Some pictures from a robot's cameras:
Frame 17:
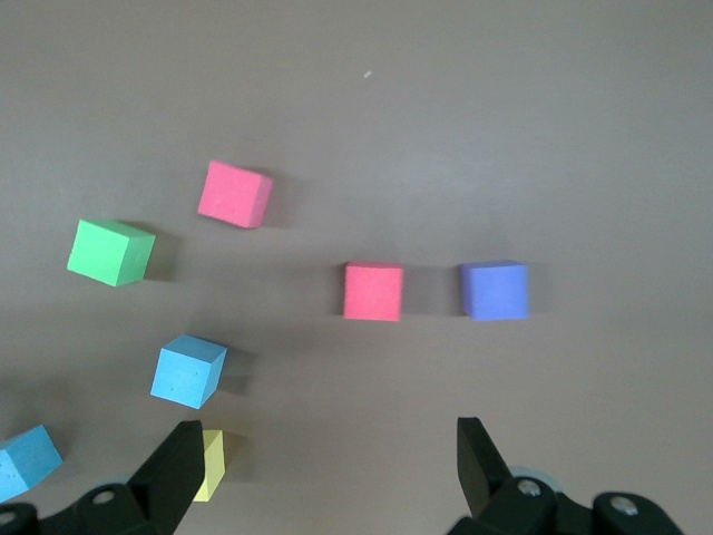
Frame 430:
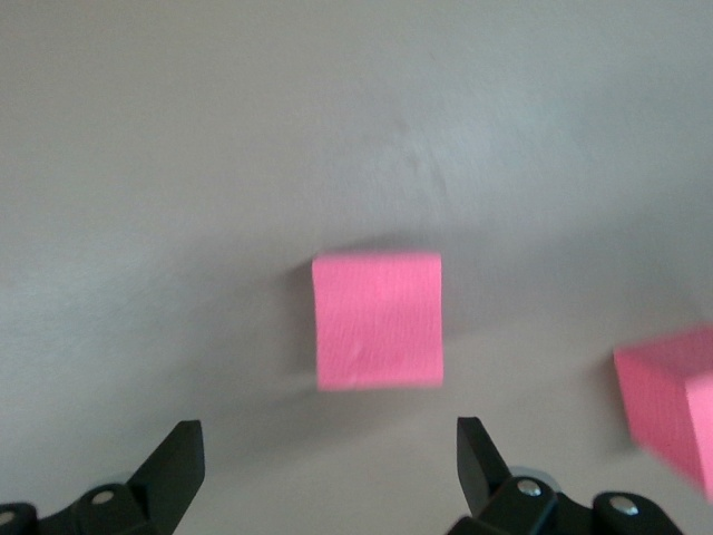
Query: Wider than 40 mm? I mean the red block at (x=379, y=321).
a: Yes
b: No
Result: a
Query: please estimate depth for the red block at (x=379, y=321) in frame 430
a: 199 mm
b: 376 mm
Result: a
